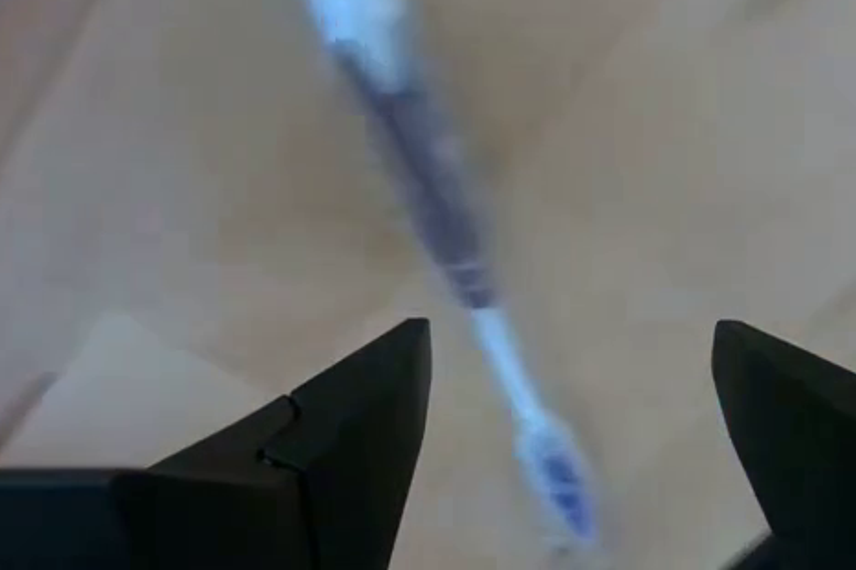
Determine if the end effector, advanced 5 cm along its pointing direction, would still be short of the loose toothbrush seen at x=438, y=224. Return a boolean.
False
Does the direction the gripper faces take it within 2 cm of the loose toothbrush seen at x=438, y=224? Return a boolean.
False
